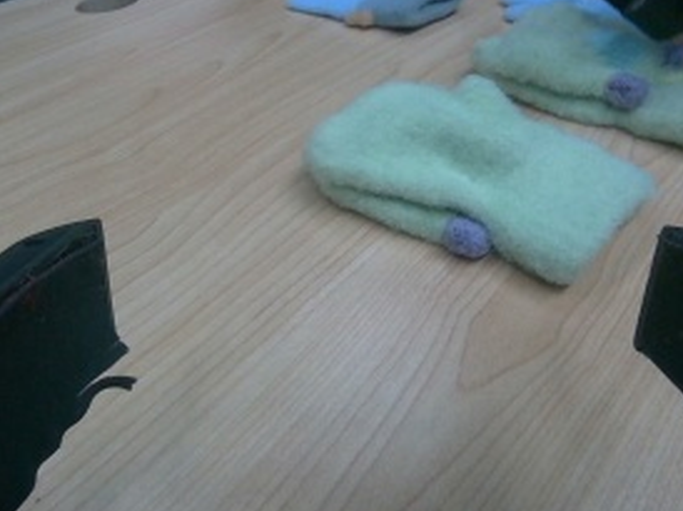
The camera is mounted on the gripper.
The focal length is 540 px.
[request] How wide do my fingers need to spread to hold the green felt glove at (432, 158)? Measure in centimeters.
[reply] I'd say 10.3 centimeters.
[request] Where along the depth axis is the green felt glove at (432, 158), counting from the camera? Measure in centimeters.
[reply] Close to 19.3 centimeters.
